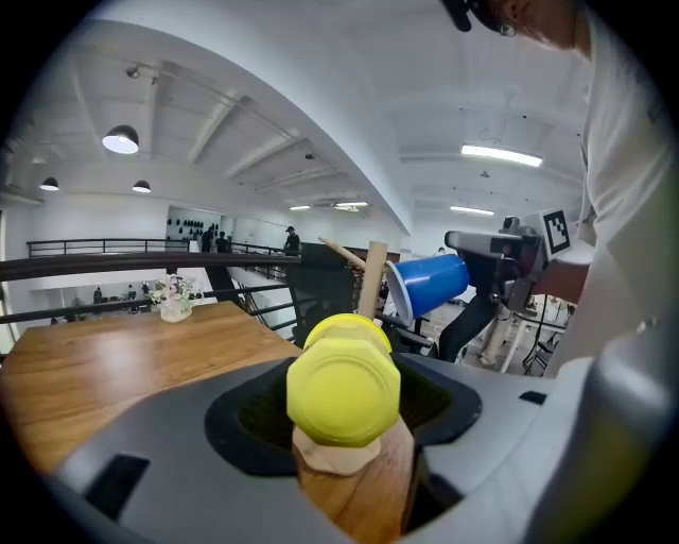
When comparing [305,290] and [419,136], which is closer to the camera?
[305,290]

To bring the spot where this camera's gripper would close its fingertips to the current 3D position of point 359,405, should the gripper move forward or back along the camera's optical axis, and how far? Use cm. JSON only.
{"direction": "back", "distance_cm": 4.5}

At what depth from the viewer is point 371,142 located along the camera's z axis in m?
1.839

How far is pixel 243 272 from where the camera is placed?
4724 millimetres

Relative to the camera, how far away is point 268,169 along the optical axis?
13.832 feet

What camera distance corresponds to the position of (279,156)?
11.598 ft

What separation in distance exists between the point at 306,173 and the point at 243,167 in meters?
2.015

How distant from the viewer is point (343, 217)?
20.589 ft

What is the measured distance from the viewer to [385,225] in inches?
217.83

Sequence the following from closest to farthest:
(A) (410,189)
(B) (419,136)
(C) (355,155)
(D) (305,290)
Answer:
(D) (305,290), (C) (355,155), (B) (419,136), (A) (410,189)

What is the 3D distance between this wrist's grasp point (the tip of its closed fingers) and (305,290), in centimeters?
91.4

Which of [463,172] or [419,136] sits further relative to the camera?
[463,172]

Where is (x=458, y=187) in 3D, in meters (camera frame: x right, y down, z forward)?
(3.061, -2.285, 3.341)

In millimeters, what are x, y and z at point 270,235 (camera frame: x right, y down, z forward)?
(-2924, -1598, 6091)

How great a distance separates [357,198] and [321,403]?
19.232 ft

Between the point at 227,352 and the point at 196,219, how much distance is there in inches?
293.71

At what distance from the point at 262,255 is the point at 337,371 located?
1.127 m

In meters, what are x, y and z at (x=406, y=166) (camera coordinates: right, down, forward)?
(1.499, -2.506, 3.140)

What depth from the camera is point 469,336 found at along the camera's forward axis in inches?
31.20

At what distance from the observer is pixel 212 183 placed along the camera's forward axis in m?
4.355

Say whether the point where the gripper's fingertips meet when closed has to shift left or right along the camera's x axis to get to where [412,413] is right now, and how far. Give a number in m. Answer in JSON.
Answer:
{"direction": "right", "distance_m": 0.031}

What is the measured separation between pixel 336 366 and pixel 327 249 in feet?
3.470

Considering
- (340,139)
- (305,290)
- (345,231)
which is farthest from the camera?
(345,231)

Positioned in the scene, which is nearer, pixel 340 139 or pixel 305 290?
pixel 305 290

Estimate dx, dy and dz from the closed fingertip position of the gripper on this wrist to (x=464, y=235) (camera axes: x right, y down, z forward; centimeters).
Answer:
(13.9, -10.1, 5.2)

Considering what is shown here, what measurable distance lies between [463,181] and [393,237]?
2861 millimetres

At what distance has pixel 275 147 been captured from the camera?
3.035 meters
